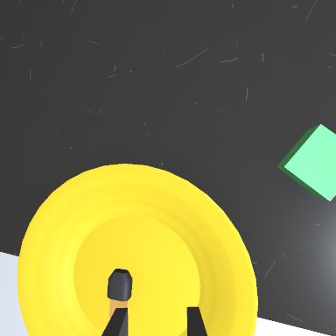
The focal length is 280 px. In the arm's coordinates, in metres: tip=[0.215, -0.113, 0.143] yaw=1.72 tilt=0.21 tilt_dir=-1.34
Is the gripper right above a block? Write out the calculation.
Block: at (322, 162)
Going straight down, the gripper lands at: (179, 280)
Gap right in the picture ≈ 0.091 m
Gap up in the picture ≈ 0.085 m
Picture right, in the arm's axes = (cos(yaw), sin(yaw)) = (cos(1.72), sin(1.72)) = (-0.149, 0.989)
Picture up, in the arm's axes = (-sin(yaw), cos(yaw)) = (-0.989, -0.149)
Move = gap right × picture right + gap up × picture up = 0.091 × (-0.149, 0.989) + 0.085 × (-0.989, -0.149) = (-0.098, 0.077) m
Target = tip + move = (0.215, -0.113) + (-0.098, 0.077) = (0.117, -0.036) m
Length of the move = √((-0.098)² + 0.077²) = 0.125 m
Lined up (within 0.02 m)? 0.125 ≥ 0.02, so no
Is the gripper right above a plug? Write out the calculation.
Plug: at (119, 289)
Going straight down, the gripper lands at: (179, 280)
Gap right in the picture ≈ -0.043 m
Gap up in the picture ≈ -0.005 m
Picture right, in the arm's axes = (cos(yaw), sin(yaw)) = (cos(1.72), sin(1.72)) = (-0.149, 0.989)
Picture up, in the arm's axes = (-sin(yaw), cos(yaw)) = (-0.989, -0.149)
Move = gap right × picture right + gap up × picture up = -0.043 × (-0.149, 0.989) + (-0.005) × (-0.989, -0.149) = (0.011, -0.042) m
Target = tip + move = (0.215, -0.113) + (0.011, -0.042) = (0.226, -0.155) m
Length of the move = √(0.011² + (-0.042)²) = 0.043 m
Lined up (within 0.02 m)? 0.043 ≥ 0.02, so no
